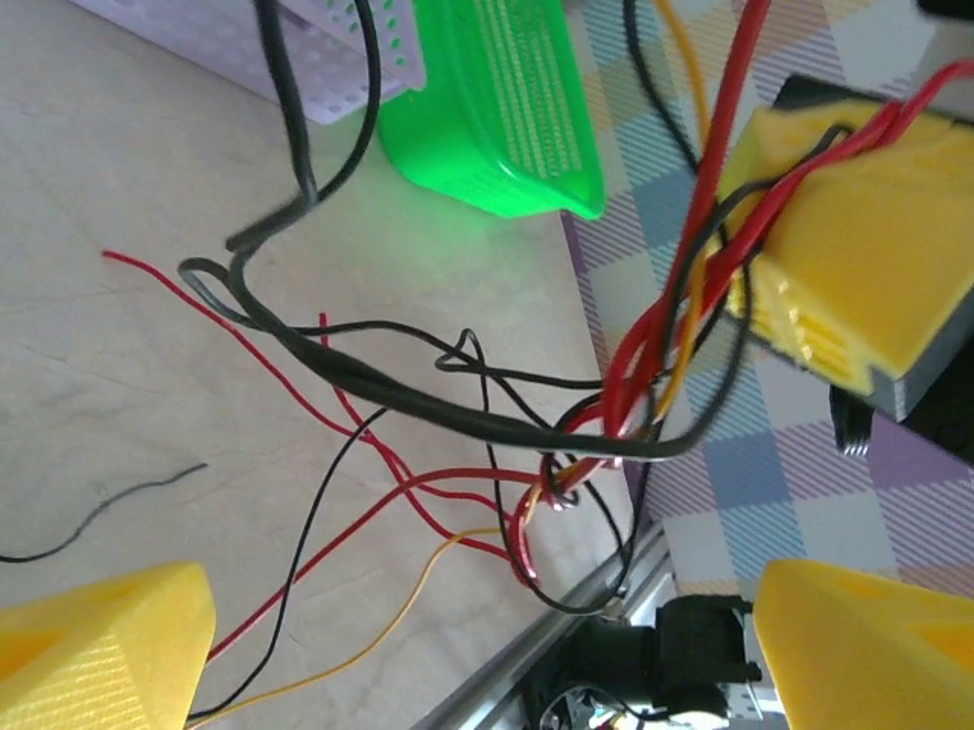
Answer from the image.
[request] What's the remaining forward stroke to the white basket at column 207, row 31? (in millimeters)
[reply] 279 millimeters.
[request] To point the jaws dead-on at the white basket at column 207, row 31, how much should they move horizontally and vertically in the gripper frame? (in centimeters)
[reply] Left by 13.8 centimeters; up by 9.4 centimeters.
